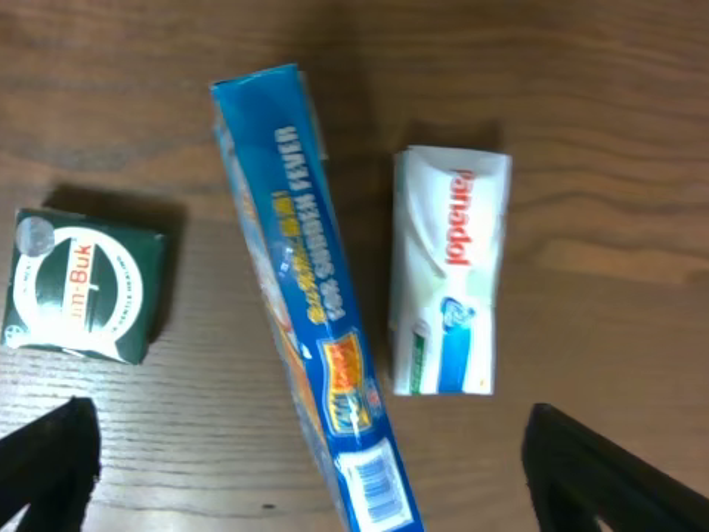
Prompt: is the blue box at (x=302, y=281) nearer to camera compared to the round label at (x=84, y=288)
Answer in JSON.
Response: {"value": true}

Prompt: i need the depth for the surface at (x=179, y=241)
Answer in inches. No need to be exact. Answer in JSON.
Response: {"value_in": 9}

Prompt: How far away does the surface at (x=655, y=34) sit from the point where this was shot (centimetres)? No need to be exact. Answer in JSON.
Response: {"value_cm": 27}

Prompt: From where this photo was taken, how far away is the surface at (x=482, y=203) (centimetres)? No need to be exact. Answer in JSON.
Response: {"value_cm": 23}

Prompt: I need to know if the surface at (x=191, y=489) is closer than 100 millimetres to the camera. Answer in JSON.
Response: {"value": false}

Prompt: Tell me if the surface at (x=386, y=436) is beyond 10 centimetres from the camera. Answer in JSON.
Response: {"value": true}

